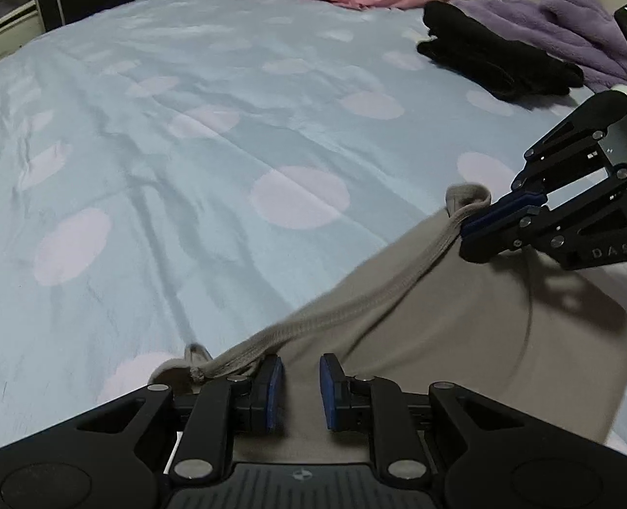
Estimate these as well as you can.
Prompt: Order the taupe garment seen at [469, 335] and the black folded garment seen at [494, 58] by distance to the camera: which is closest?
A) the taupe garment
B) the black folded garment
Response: A

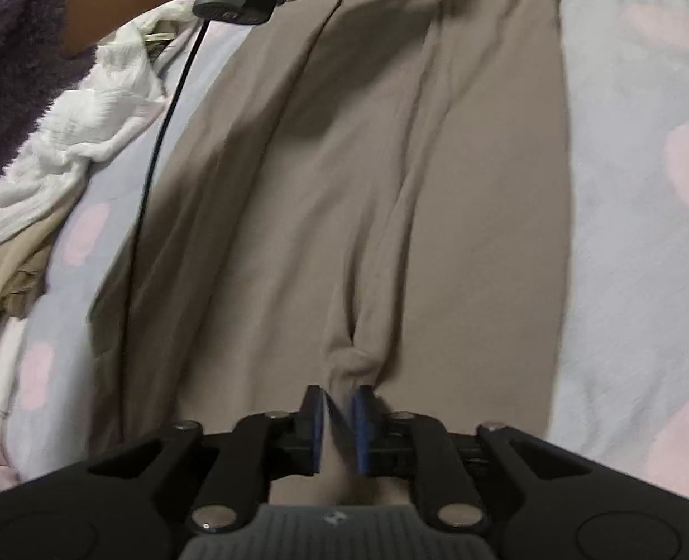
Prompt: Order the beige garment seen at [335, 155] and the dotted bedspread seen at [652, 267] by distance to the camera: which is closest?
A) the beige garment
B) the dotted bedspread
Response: B

